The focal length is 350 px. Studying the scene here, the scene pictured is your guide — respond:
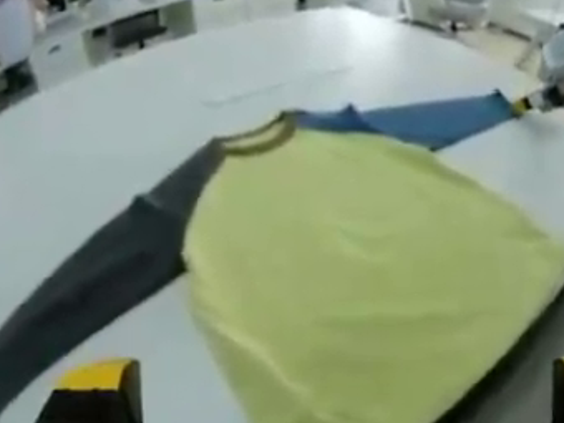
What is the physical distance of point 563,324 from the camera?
247 millimetres

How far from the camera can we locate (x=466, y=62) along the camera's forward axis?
0.74m

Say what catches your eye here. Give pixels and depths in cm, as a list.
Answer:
- blue sleeve (438, 120): 51.7 cm
- dark grey sleeve (83, 299): 32.4 cm

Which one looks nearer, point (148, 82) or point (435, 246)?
point (435, 246)

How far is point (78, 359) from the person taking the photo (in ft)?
0.90

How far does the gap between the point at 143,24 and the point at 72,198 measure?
10.381 ft

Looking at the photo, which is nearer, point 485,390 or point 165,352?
point 485,390

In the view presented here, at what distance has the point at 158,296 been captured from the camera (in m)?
0.32

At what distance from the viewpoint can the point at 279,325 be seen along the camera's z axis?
28.9cm

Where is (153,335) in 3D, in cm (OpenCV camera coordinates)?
(-12.1, 11.0, 29.2)

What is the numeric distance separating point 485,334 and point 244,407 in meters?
0.21

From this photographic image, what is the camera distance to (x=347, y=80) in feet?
2.14

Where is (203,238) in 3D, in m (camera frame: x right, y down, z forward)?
(-0.085, 0.028, 0.371)

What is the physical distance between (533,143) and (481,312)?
14.38 inches

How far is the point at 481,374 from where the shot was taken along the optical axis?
0.755ft

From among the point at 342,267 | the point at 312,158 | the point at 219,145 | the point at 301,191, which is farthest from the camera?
the point at 219,145

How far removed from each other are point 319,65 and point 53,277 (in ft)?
2.12

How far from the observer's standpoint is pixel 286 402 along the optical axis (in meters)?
0.24
